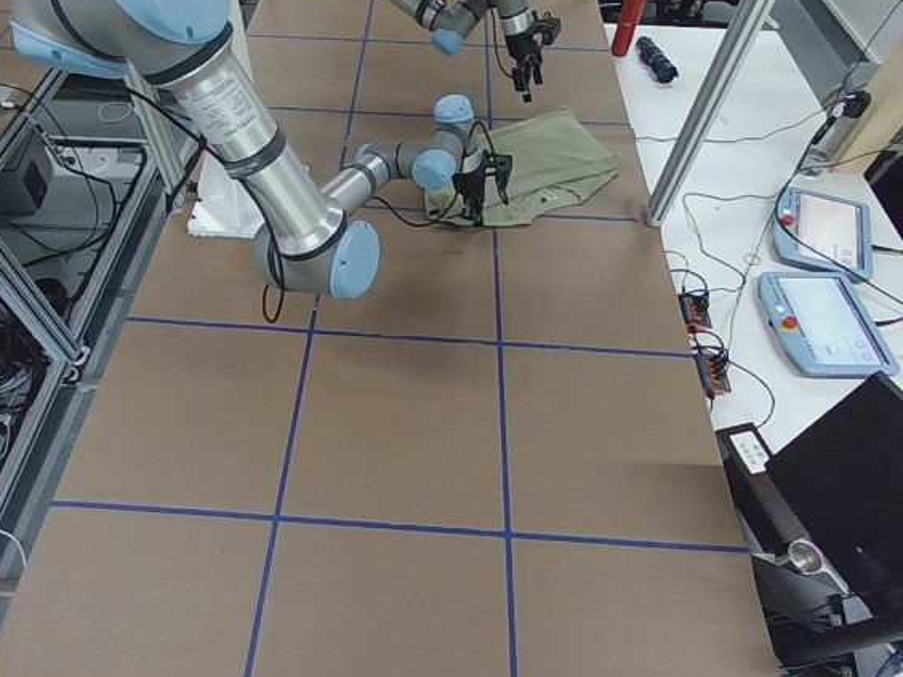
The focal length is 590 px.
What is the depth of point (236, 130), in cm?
69.9
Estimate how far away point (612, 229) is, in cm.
144.5
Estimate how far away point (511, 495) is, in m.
1.049
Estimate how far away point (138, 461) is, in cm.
108.5
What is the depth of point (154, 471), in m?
1.074
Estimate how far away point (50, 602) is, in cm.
94.9
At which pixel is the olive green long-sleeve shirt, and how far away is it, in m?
(533, 167), 1.565 m
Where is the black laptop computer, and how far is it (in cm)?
(836, 487), 89.1 cm
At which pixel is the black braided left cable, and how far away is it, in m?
(468, 148), 1.181 m
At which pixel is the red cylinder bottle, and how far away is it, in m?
(634, 4), 1.951 m
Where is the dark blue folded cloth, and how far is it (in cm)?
(657, 60), 202.2 cm
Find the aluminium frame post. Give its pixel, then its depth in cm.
(758, 5), 101.8 cm
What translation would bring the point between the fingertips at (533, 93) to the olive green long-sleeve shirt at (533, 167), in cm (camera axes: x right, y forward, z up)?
-0.8, -3.1, -20.8
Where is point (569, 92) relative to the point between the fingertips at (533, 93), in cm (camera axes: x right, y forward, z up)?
15.3, 19.0, 8.8
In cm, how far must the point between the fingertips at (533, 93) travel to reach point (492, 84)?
26.1
